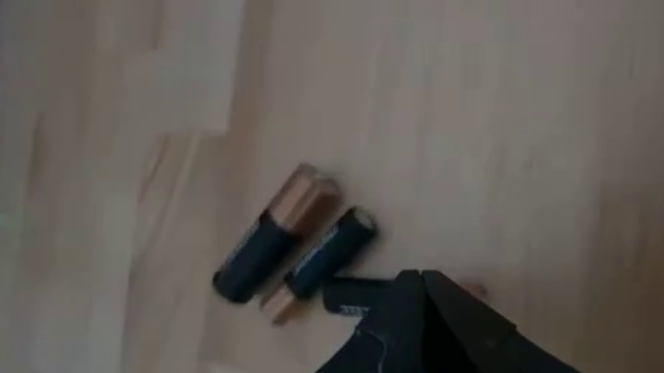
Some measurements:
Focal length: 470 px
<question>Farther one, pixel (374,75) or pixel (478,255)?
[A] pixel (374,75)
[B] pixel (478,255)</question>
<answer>[A]</answer>
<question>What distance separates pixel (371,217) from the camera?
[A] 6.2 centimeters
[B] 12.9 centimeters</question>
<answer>[B]</answer>
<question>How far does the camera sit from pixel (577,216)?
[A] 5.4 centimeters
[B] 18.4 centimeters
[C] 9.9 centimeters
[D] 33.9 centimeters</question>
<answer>[C]</answer>
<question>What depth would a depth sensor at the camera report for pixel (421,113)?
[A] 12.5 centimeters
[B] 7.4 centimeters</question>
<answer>[A]</answer>
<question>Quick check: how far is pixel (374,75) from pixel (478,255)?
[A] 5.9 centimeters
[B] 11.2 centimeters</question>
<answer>[A]</answer>
